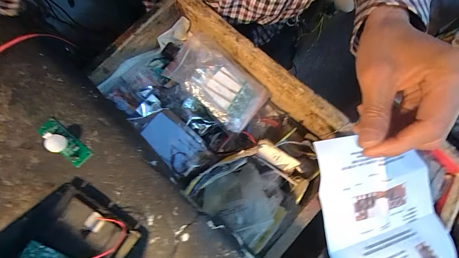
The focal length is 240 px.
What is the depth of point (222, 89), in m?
0.371
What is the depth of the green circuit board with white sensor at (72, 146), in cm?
24.8
